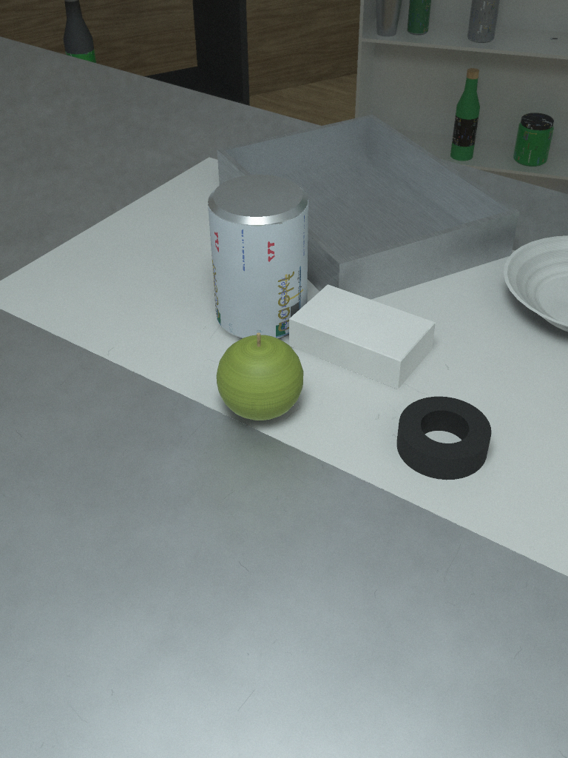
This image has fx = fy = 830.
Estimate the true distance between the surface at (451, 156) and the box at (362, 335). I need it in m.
~1.772 meters.
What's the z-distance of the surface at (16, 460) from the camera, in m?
~0.560 meters.
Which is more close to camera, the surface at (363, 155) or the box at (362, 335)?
The box at (362, 335).
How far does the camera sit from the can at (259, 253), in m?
~0.602 meters.
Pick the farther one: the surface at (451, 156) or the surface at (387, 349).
The surface at (451, 156).
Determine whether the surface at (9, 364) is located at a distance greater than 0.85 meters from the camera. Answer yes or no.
No.
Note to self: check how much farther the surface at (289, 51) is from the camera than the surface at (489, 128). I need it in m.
~1.062 meters.
